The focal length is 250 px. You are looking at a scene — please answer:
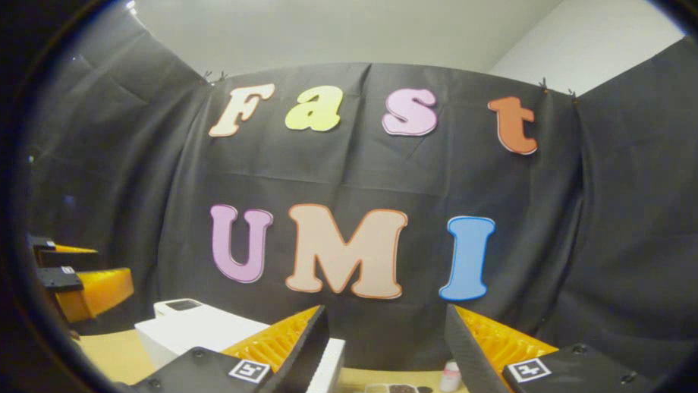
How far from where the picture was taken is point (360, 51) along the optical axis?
1.67 meters

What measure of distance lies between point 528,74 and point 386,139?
122.0cm

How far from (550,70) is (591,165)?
0.77 metres

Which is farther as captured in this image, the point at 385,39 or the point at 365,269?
the point at 385,39

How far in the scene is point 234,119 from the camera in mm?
899

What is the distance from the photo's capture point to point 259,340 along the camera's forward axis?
9.8 cm

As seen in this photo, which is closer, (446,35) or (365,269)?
(365,269)

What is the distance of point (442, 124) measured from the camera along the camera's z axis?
755 mm

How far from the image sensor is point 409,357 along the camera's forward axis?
0.64m

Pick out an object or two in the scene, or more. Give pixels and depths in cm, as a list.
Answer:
- bottle (451, 376): 46.7 cm

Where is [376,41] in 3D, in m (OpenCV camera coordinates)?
(0.150, -1.383, 1.540)

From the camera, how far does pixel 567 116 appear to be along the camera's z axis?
63.5 cm

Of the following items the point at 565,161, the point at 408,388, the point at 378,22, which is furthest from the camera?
the point at 378,22

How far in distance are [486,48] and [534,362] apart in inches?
86.24

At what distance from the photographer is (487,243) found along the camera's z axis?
0.66 m

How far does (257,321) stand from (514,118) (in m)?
1.22

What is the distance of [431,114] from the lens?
30.34 inches

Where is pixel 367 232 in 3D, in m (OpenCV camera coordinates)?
(0.054, 0.121, 0.712)
